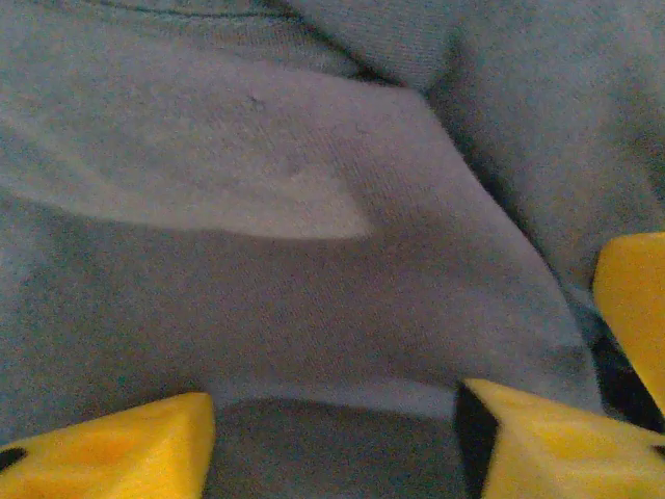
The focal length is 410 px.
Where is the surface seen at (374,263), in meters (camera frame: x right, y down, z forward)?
(0.011, 0.003, 0.098)

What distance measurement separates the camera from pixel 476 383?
8.8cm

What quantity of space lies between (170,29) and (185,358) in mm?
71

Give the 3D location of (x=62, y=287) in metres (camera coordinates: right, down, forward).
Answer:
(-0.059, 0.008, 0.090)

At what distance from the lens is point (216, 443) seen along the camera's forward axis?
97mm

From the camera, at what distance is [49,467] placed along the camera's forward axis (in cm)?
6.2

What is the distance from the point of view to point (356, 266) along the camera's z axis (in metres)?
0.097

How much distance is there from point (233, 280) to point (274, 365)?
22mm

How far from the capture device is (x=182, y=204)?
9.1 cm

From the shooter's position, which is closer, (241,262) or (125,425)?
(125,425)

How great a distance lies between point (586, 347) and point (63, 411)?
0.422 ft

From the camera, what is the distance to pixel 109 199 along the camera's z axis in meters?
0.089

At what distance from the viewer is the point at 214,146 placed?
89 millimetres

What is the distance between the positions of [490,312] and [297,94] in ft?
0.227

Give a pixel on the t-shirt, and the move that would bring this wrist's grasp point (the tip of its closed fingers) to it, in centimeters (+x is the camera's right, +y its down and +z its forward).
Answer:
[312, 260], offset (-0.5, -3.2, 0.2)

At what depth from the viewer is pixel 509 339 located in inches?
4.01
